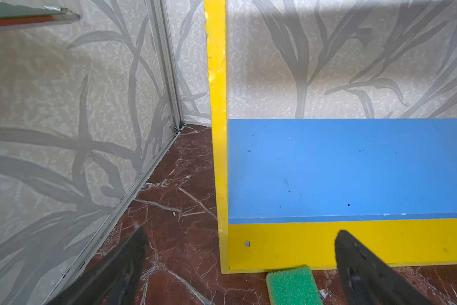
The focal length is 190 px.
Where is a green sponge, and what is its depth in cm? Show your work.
Location: (291, 285)
Opposite edges: (268, 293), (316, 285)
Apparent size = sqrt((316 - 268)^2 + (293 - 285)^2) = 49 px
Physical size ≈ 6.9 cm
Distance from the camera = focal length * physical size / apparent size = 190 * 6.9 / 49 = 26.8 cm
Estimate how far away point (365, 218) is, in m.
0.224
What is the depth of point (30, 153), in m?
0.278
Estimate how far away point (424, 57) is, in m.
0.443
